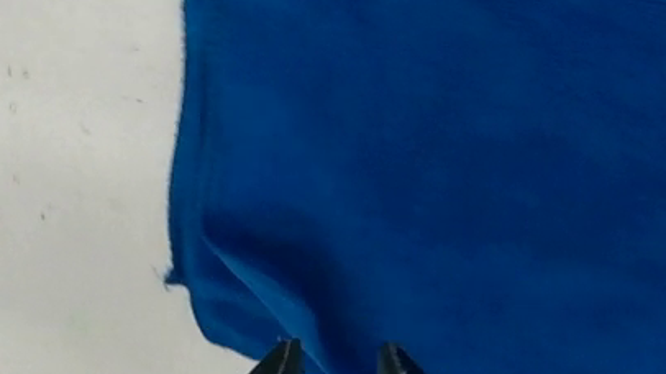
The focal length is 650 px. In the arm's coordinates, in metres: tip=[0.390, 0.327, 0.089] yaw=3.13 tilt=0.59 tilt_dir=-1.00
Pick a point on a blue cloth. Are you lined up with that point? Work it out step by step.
Blue cloth: at (558, 173)
Where the gripper would land: (416, 255)
Error right in the image: about 0.041 m
Error up in the image: about 0.031 m
Image right, in the arm's axes = (cos(yaw), sin(yaw)) = (cos(3.13), sin(3.13)) = (-1.000, 0.012)
Image up, in the arm's axes = (-sin(yaw), cos(yaw)) = (-0.012, -1.000)
Move = error right * image right + error up * image up = 0.041 * (-1.000, 0.012) + 0.031 * (-0.012, -1.000) = (-0.041, -0.031) m
New position = tip + move = (0.390, 0.327) + (-0.041, -0.031) = (0.349, 0.296) m
Length of the move = sqrt((-0.041)^2 + (-0.031)^2) = 0.051 m
Lined up (within 0.02 m)? 0.051 >= 0.02, so no
